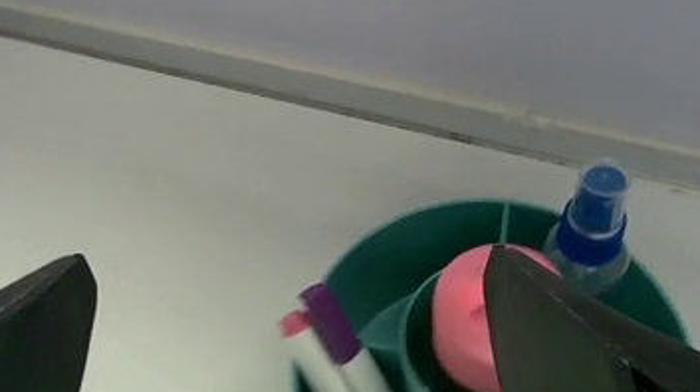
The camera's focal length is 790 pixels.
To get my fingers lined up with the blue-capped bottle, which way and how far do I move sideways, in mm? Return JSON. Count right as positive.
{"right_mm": 102}

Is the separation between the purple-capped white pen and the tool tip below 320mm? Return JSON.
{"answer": true}

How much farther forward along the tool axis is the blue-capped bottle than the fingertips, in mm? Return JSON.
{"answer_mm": 76}

